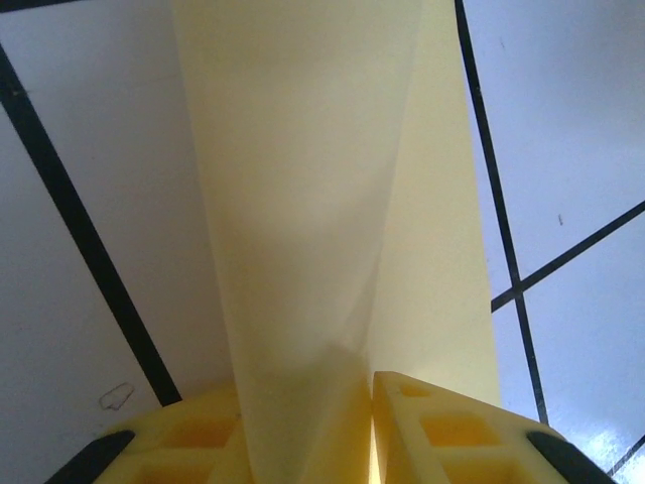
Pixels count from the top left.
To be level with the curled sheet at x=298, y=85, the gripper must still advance 2.3 cm.
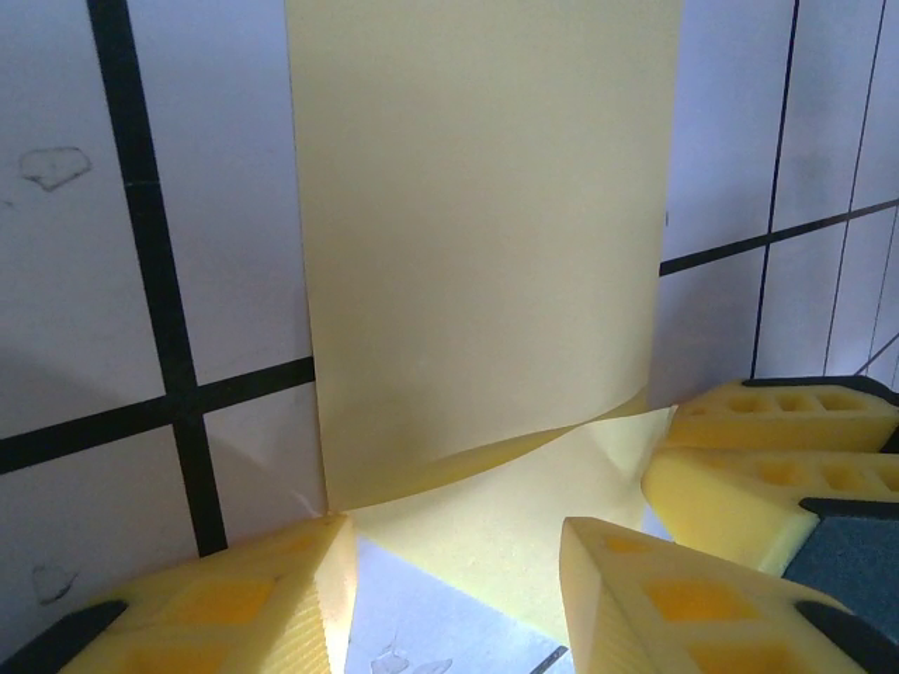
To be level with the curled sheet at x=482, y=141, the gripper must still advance 3.4 cm.
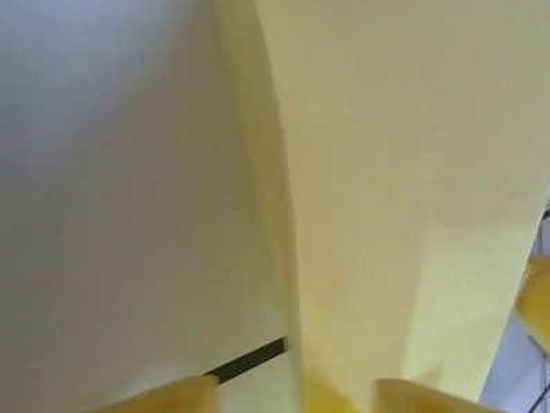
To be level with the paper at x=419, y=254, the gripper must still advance 4.5 cm.
